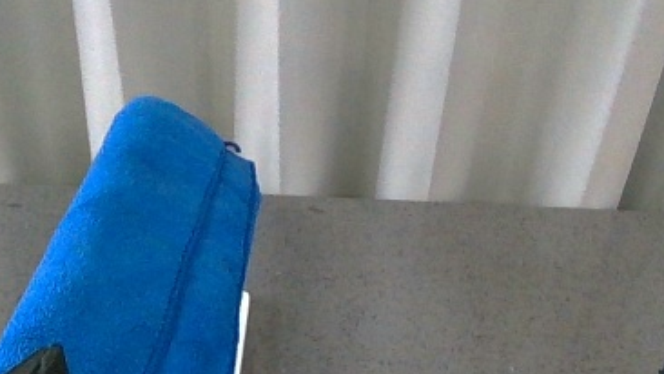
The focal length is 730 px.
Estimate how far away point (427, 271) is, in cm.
61.6
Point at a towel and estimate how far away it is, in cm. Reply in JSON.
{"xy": [135, 324], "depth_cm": 32.6}
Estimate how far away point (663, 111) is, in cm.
69.5
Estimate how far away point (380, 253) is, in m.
0.638
